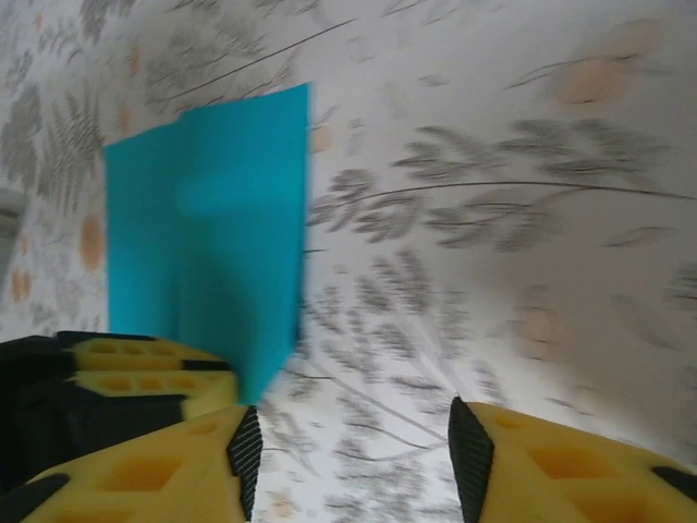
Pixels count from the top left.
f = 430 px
(1) What's the spatial distance between the spot at pixel <373, 52> and the paper at pixel <206, 228> in centimetres?
Solution: 11.2 cm.
(2) How far back from the lens is the paper at pixel <206, 228> in centimetres?
Solution: 20.2 cm.
(3) Tell me the distance from the viewpoint to the spot at pixel <286, 271>. Use centimetres.
Solution: 16.8 cm.
(4) What's the straight distance from the spot at pixel <679, 260> over to the spot at pixel <286, 271> in centimetres?
Solution: 12.3 cm.
